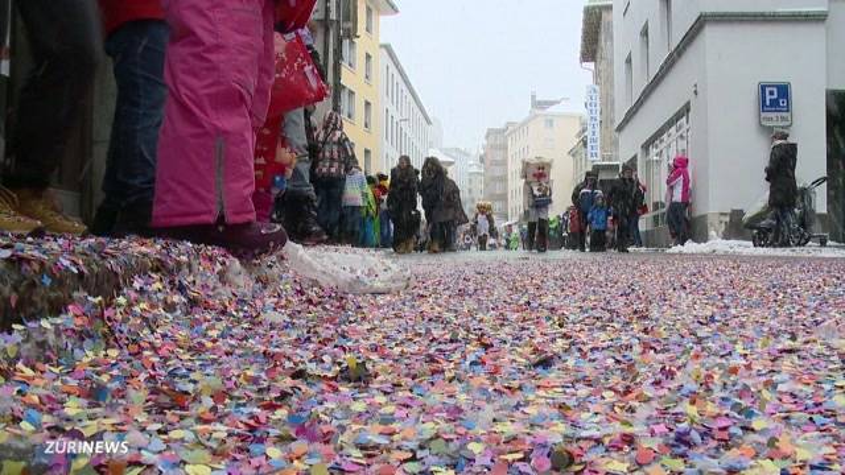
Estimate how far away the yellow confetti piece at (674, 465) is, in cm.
90.0
